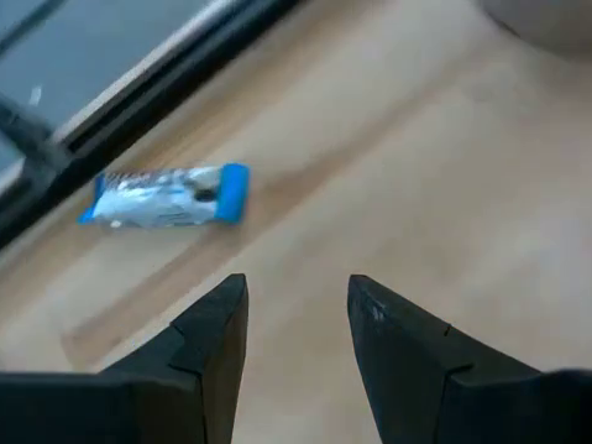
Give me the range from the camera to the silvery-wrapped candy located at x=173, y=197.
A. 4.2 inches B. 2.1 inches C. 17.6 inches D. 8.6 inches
D. 8.6 inches
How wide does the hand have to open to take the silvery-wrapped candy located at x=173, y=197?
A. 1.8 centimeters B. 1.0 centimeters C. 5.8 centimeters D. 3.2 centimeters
D. 3.2 centimeters
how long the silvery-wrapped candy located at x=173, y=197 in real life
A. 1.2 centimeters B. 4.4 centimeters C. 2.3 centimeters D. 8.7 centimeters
D. 8.7 centimeters
